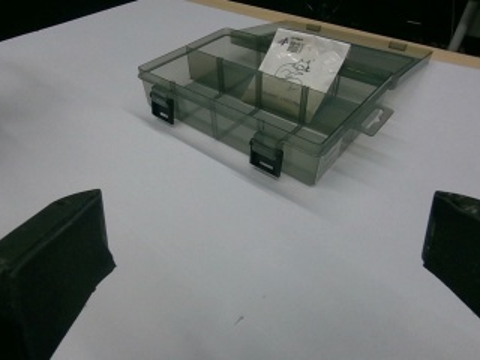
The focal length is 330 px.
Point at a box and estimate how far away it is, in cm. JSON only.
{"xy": [198, 78], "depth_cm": 35.5}
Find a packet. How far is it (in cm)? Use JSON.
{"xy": [302, 62], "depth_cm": 31.6}
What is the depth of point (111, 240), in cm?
21.6
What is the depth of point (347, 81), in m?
0.316
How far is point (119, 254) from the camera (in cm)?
20.8
